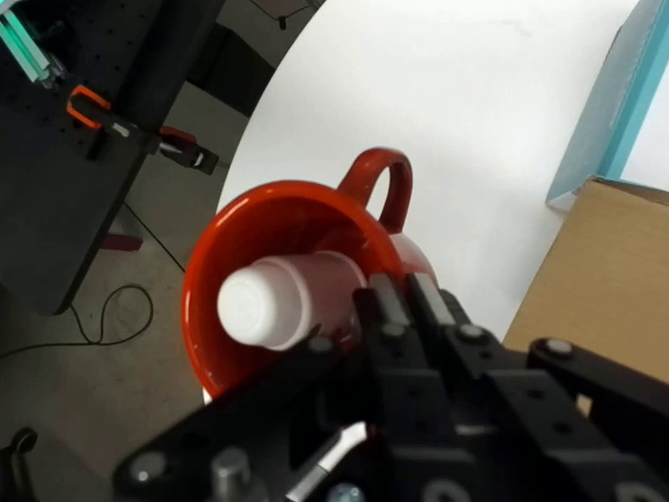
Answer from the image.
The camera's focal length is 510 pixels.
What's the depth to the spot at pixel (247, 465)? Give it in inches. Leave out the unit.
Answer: 3.5
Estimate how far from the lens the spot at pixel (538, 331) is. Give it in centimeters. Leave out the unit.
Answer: 30.8
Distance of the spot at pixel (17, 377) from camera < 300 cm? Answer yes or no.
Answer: yes
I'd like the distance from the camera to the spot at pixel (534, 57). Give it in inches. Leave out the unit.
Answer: 17.2
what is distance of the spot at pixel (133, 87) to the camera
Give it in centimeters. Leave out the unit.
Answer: 46.0
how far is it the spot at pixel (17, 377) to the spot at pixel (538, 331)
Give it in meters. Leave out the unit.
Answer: 1.791
